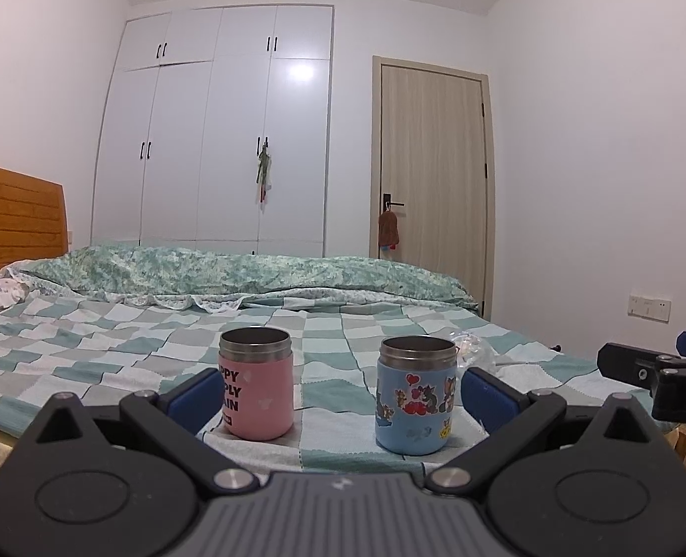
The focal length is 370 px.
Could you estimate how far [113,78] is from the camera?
2.15 m

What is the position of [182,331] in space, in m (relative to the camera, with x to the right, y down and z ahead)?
(-0.362, 0.120, 0.783)

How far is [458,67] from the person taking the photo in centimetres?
242.0

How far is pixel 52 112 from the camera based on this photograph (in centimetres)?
155.1

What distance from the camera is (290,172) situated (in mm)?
2356

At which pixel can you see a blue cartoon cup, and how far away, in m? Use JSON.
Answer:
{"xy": [416, 395], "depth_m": 0.327}

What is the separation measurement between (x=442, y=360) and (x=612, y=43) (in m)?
1.90

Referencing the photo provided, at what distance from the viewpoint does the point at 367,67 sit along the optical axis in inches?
92.84

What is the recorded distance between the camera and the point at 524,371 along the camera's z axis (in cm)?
54.0

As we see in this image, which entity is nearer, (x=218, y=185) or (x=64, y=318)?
(x=64, y=318)

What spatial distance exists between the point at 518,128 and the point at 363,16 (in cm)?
143.4

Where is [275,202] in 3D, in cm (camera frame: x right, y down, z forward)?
(-43.8, -49.5, 235.8)

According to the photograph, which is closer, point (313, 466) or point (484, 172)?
point (313, 466)

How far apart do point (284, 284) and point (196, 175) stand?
1512 millimetres

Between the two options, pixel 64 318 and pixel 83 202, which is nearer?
pixel 64 318

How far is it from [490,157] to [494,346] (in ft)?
7.18

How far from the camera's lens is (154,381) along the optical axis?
1.506 feet

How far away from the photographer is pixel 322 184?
238.3 cm

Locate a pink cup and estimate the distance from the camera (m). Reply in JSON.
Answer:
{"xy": [256, 385], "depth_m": 0.351}
